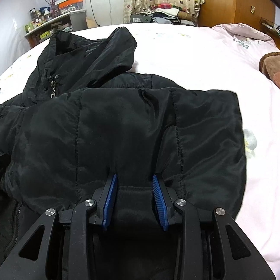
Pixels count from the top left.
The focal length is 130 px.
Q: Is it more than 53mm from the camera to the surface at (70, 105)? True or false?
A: true
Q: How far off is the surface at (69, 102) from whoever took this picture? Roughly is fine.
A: 13cm
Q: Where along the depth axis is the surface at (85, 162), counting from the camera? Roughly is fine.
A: 12cm
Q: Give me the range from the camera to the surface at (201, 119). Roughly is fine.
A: 13cm
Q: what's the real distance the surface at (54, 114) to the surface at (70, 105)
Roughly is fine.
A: 2cm
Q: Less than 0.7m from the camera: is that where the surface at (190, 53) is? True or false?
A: true
